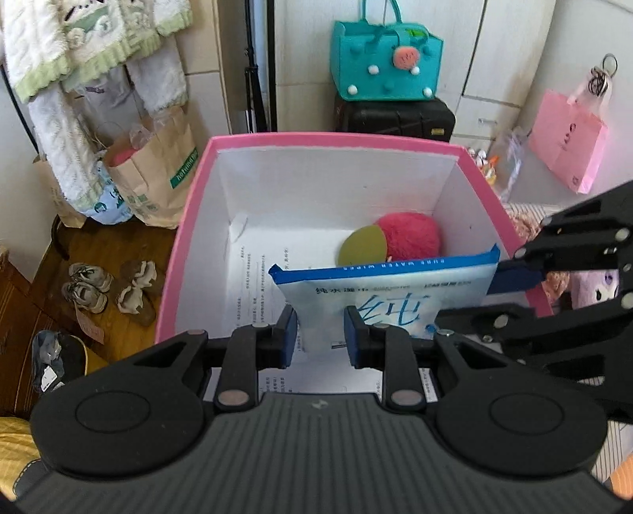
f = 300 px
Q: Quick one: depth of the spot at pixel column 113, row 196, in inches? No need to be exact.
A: Maybe 32 in.
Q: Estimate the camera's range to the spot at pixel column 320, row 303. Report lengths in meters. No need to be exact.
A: About 0.16 m from the camera.
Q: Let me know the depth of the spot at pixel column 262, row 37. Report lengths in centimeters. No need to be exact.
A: The spot at pixel column 262, row 37 sits about 86 cm away.
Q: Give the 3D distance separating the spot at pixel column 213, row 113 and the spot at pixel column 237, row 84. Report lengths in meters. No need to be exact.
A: 0.15 m
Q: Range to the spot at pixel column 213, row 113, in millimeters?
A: Around 995 mm.
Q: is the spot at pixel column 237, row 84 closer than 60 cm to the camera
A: no
